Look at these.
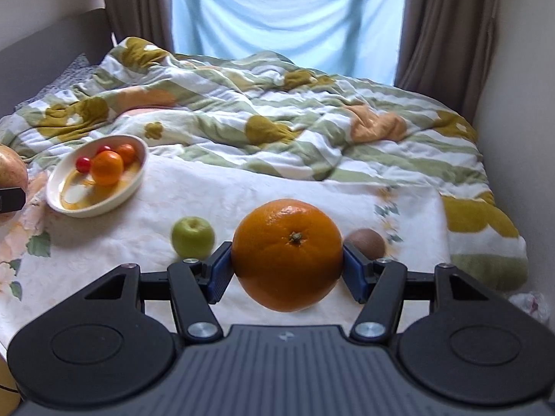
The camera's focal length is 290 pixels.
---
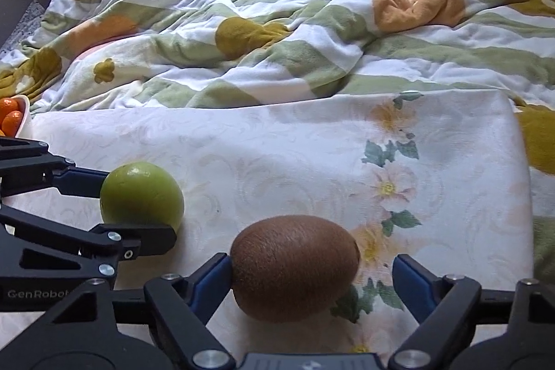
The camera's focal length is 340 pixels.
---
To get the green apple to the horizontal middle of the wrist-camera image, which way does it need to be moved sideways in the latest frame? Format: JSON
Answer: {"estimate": "right"}
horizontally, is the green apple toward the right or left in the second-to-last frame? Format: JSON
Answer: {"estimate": "left"}
